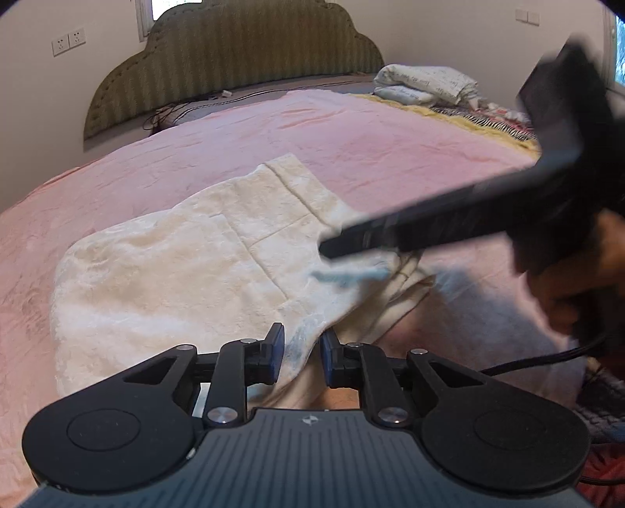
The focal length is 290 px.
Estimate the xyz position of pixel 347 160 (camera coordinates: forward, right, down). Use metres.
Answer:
(0.442, 0.056, -0.161)

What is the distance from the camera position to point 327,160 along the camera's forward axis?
440mm

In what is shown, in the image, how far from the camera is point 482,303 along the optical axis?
22.5 centimetres

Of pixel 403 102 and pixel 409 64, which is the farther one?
pixel 409 64

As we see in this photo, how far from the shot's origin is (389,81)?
1.00 meters

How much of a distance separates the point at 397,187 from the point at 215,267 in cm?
26.7

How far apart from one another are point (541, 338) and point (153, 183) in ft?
1.79

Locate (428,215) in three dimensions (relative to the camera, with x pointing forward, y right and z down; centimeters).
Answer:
(11.7, 5.0, -2.0)

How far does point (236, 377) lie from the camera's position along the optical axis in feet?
0.25

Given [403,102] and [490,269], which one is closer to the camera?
[490,269]

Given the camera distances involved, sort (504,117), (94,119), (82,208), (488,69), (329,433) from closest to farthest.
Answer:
(329,433)
(82,208)
(504,117)
(94,119)
(488,69)

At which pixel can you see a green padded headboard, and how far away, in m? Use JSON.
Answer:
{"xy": [242, 59], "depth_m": 1.333}

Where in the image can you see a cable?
(527,362)

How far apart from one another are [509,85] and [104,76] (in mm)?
2311

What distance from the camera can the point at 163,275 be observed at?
209 millimetres

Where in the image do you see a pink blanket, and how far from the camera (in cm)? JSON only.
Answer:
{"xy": [391, 149], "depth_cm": 48.4}

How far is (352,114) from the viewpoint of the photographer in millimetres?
660

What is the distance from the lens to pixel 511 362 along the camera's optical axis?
180 mm

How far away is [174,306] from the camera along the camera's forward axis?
194 millimetres

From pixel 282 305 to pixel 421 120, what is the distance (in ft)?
2.19
